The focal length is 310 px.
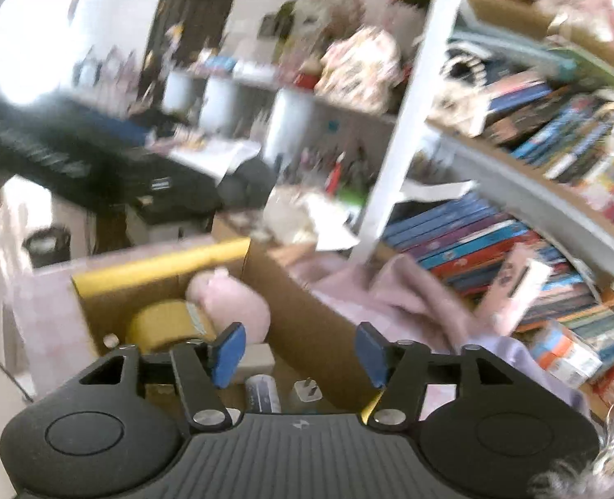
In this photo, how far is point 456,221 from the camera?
563mm

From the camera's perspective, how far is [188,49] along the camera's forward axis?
1.433 metres

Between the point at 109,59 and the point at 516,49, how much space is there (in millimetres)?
2532

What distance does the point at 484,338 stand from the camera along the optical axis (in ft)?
1.325

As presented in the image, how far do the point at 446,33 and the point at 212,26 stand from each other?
139.5 cm

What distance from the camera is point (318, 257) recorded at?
2.013 feet

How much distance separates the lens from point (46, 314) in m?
0.286

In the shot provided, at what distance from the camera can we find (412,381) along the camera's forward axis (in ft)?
0.231

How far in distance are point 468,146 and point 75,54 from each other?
8.391ft

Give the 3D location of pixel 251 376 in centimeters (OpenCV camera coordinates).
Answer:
(-5.8, 13.4, 30.1)

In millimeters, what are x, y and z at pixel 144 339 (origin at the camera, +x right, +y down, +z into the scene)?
(-142, 79, 234)

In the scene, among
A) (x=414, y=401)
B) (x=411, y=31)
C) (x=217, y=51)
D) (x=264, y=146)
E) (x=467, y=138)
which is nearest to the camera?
(x=414, y=401)

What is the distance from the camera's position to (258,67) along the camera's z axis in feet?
2.774

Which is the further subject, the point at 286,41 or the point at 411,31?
the point at 286,41

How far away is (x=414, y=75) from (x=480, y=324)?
0.463 meters

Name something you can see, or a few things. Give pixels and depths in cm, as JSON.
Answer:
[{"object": "white plug", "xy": [307, 393], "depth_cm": 29.9}, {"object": "small cylinder", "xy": [262, 393], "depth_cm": 27.8}]

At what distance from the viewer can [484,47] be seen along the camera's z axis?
1.289 feet

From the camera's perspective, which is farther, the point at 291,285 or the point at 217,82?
the point at 217,82
